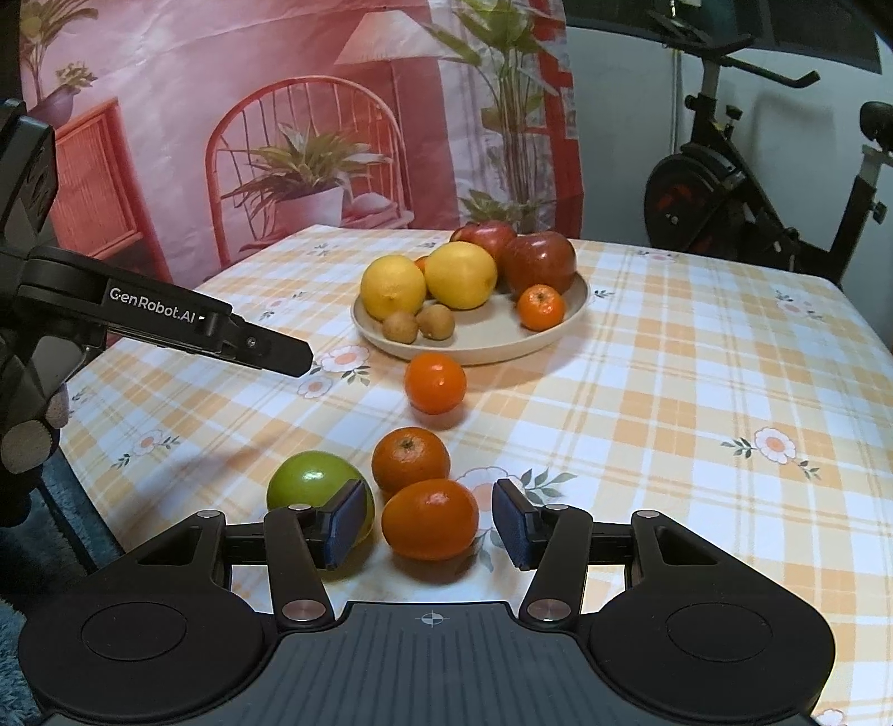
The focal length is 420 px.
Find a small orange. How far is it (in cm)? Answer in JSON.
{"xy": [435, 384], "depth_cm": 23.9}
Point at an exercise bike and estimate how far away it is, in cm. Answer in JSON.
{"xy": [708, 205], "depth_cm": 96.5}
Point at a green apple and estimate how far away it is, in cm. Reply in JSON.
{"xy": [308, 477], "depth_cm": 15.5}
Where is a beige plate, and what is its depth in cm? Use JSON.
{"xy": [475, 331], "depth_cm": 32.3}
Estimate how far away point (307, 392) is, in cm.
29.9
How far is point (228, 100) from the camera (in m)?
0.57
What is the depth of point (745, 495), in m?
0.16
